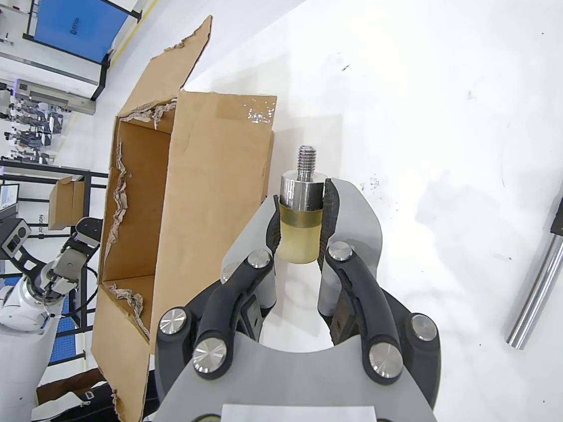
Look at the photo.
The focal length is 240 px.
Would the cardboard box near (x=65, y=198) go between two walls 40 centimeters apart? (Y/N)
Y.
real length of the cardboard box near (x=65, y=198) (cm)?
23.4
